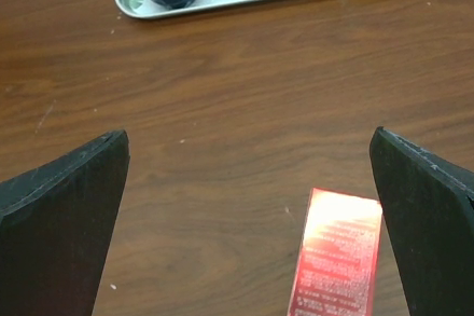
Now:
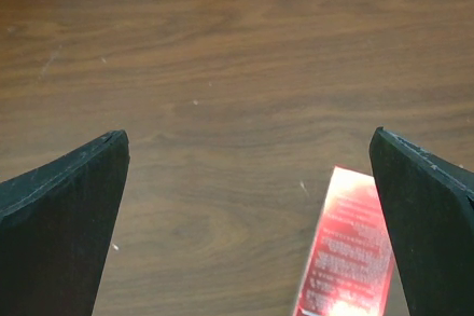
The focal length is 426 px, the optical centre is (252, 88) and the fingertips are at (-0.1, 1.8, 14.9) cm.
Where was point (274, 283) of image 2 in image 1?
[266, 308]
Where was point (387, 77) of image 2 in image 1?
[358, 101]
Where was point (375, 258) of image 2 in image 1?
[357, 271]
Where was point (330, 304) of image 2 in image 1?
out of view
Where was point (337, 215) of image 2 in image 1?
[319, 234]
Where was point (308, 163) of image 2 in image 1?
[291, 188]
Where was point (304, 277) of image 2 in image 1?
[291, 297]
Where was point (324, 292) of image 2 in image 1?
[311, 309]
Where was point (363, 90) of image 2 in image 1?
[337, 115]
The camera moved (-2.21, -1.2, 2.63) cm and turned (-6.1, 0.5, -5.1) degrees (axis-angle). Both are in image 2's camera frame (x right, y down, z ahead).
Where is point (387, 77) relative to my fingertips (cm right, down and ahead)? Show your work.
Same point in image 1: (358, 101)
Lens distortion: small
Corrected for the turn = (358, 101) rotated by (6.1, -0.5, 5.1) degrees = (355, 65)
Disparity in x = 355 − 387 = -32 px
Pixels from centre = 355 − 252 = 103 px
Depth = (focal length × move right − pixels from centre × move ahead) / disparity = (426 × (-2.21) − 103 × 2.63) / (-32) = (-941.46 − 270.89) / (-32) = -1212.35 / (-32) = 37.9 cm
Right of the camera = (x − centre x) × depth / focal length = (387 − 252) × 37.9 / 426 = 12.0 cm
Down from the camera = (y − centre y) × depth / focal length = (77 − 88) × 37.9 / 426 = -1.0 cm
Offset = (right, down, depth) − fingertips = (12.0, -1.0, 37.9) − (-0.1, 1.8, 14.9) = (12.1, -2.8, 23.0) cm
Would closing now pinch that exact spot? no
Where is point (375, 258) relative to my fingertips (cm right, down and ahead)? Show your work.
Same point in image 1: (357, 271)
Lens distortion: small
Corrected for the turn = (357, 271) rotated by (6.1, -0.5, 5.1) degrees = (335, 227)
Disparity in x = 335 − 375 = -40 px
Pixels from centre = 335 − 252 = 83 px
Depth = (focal length × move right − pixels from centre × move ahead) / disparity = (426 × (-2.21) − 83 × 2.63) / (-40) = (-941.46 − 218.29) / (-40) = -1159.75 / (-40) = 29.0 cm
Right of the camera ≈ 8.5 cm
Down from the camera ≈ 11.7 cm
Offset = (right, down, depth) − fingertips = (8.5, 11.7, 29.0) − (-0.1, 1.8, 14.9) = (8.6, 9.9, 14.1) cm
Would closing now pinch that exact spot? no
